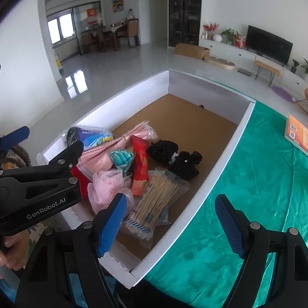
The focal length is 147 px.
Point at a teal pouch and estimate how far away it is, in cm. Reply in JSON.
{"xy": [122, 157], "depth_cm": 27.0}
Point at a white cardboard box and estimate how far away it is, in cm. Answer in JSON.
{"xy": [233, 140], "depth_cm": 24.1}
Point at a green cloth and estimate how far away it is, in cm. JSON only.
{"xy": [266, 189], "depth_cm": 28.0}
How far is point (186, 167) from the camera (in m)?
0.304
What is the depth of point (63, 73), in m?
2.360
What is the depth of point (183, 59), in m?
2.261
